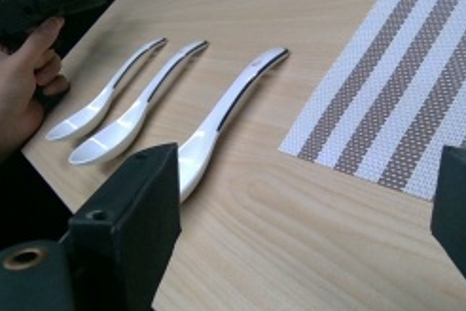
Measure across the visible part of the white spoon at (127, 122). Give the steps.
Physical size ≈ 12.8 cm
Edge pixels: (83, 164), (208, 45)
Size in the image = √((208 - 83)² + (164 - 45)²) = 173 px
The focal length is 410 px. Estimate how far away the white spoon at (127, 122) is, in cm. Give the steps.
Distance = focal length · physical size / size in the image = 410 · 12.8 / 173 = 30.3 cm
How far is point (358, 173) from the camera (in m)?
0.166
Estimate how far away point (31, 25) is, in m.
0.396
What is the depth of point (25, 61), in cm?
40.5
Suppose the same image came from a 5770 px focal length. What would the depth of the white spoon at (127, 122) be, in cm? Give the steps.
Distance = focal length · physical size / size in the image = 5770 · 12.8 / 173 = 426.9 cm
